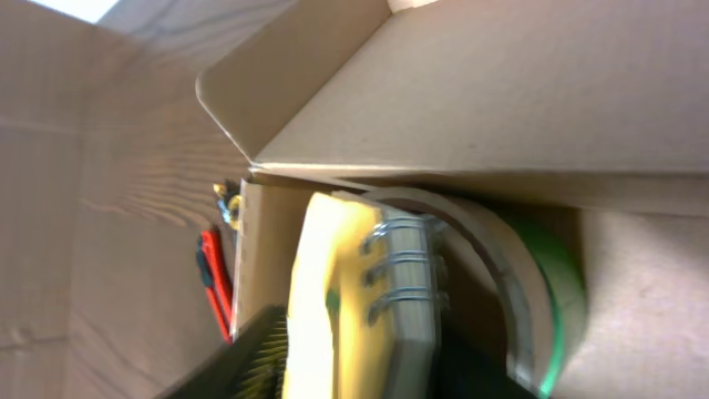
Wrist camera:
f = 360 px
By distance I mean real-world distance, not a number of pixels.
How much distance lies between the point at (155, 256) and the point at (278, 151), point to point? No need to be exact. 369 millimeters
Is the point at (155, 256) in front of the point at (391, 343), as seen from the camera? No
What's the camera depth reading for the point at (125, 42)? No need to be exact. 548 millimeters
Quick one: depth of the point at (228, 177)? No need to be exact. 332 millimeters
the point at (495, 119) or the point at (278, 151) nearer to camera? The point at (495, 119)
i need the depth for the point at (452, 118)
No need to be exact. 101 millimeters
